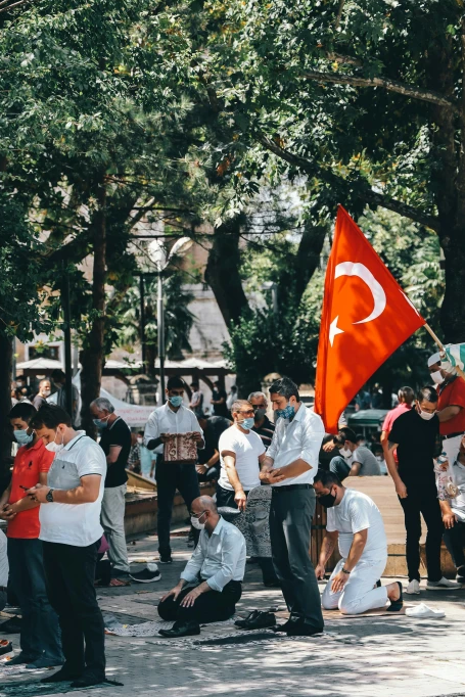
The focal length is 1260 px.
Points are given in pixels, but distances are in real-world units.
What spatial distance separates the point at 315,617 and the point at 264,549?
7.44 ft

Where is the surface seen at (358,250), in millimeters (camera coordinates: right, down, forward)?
(1188, -923, 11919)

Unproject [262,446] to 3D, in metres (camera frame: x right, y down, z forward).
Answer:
(0.29, 0.95, 12.23)

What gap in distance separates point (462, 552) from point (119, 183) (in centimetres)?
1014

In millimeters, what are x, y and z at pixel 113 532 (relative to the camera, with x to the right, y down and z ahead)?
(-1169, 1819, 12446)

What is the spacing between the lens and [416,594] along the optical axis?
11.2m

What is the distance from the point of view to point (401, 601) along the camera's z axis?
10328 millimetres

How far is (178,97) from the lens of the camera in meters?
17.1

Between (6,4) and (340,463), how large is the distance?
6.96 meters

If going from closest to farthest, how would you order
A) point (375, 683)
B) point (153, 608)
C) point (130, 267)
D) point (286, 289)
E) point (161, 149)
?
point (375, 683)
point (153, 608)
point (161, 149)
point (130, 267)
point (286, 289)

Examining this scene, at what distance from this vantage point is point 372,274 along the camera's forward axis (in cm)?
1180

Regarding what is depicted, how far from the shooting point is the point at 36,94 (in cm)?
1231

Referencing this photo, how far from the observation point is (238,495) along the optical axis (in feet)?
37.7

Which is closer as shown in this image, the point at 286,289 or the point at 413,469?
the point at 413,469

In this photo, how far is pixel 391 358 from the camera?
4267 centimetres

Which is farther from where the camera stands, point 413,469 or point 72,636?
point 413,469

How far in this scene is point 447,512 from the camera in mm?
11584

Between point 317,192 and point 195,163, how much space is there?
7.16ft

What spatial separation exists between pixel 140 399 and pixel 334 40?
65.3 ft

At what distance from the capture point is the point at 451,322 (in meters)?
15.2

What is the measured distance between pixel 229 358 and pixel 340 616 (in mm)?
21058

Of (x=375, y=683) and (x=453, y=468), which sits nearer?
(x=375, y=683)

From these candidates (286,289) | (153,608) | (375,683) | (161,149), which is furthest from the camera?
(286,289)
